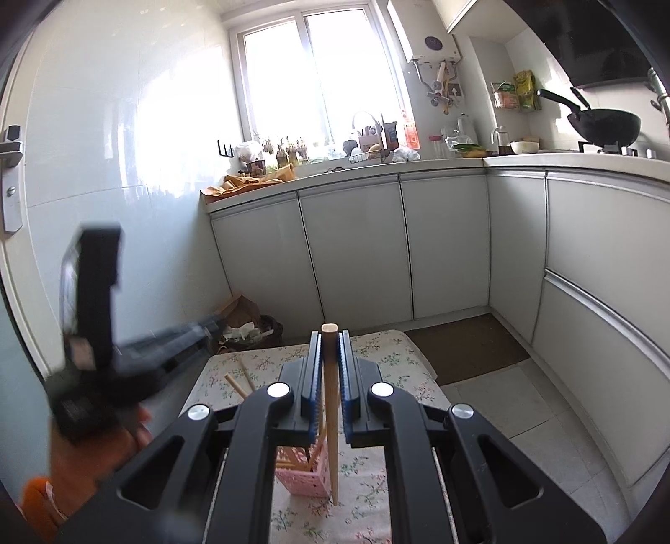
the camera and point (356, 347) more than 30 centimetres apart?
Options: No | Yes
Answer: Yes
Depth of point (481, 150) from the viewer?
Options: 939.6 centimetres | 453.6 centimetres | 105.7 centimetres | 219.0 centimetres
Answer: 105.7 centimetres
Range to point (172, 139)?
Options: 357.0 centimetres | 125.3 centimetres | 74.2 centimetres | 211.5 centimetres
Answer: 74.2 centimetres
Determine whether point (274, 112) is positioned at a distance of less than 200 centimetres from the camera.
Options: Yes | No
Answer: Yes
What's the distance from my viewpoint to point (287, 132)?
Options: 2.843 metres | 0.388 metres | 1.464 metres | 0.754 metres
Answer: 1.464 metres
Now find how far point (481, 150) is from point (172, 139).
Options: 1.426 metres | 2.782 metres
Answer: 1.426 metres
